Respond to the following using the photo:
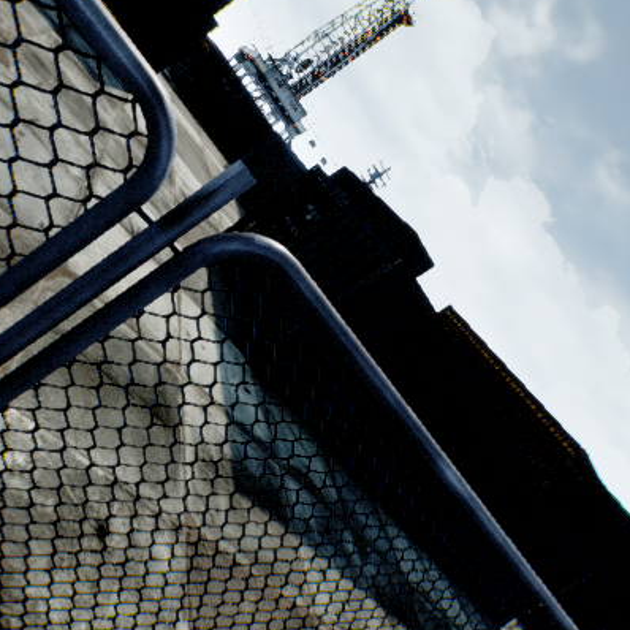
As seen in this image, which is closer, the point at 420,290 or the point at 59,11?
the point at 59,11

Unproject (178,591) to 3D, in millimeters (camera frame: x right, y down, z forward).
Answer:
(-987, 1927, 3716)

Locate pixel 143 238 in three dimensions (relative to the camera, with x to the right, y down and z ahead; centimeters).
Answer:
(-42, -19, 118)

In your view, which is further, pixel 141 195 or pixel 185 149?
pixel 185 149

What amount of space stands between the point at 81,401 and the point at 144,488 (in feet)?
2.75

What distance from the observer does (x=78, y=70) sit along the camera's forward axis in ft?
31.0

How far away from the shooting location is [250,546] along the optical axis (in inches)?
198

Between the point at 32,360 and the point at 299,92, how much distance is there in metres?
67.1

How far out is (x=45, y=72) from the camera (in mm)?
7545

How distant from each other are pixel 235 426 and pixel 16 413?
11.0 feet

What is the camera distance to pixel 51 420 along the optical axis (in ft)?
11.3

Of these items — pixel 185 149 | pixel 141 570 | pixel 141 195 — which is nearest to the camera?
pixel 141 195

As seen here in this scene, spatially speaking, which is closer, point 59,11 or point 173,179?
point 59,11

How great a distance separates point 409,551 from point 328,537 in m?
4.46

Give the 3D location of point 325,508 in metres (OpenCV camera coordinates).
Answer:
(0.11, 2.75, 7.65)

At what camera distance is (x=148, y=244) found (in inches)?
46.7

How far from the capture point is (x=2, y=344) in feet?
4.04

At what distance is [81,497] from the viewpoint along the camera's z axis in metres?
3.33

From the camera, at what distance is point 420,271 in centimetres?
2821

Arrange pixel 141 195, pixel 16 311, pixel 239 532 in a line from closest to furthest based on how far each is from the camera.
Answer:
pixel 141 195
pixel 16 311
pixel 239 532

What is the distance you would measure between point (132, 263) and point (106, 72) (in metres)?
13.1

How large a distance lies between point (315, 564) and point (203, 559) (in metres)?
2.37

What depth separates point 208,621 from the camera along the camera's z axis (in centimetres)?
384
